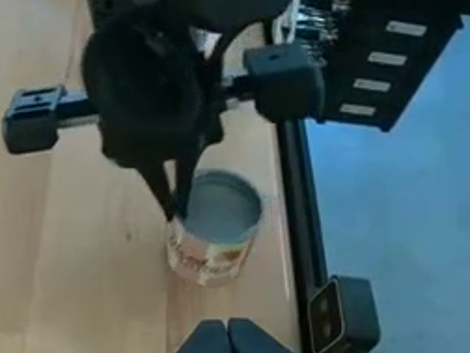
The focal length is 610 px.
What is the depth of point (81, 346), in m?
0.404
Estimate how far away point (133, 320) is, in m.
0.420
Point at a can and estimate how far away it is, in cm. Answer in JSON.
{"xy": [209, 236], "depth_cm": 41.7}
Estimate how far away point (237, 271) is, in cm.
44.7
